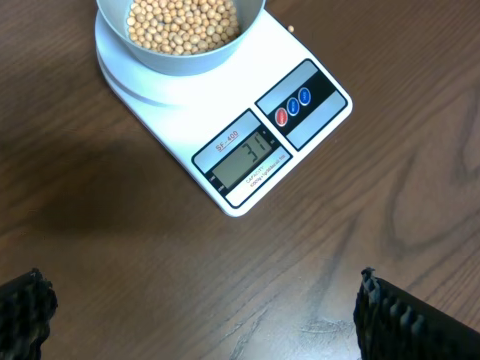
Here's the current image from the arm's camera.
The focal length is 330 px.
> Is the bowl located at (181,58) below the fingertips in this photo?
No.
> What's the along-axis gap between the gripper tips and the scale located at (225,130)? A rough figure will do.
Approx. 0.19 m.
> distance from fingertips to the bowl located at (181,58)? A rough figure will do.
I'd put it at 0.17 m.
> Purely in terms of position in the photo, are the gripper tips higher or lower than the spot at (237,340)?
In the photo, the gripper tips appear higher than the spot at (237,340).
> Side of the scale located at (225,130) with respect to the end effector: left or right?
Should be right.
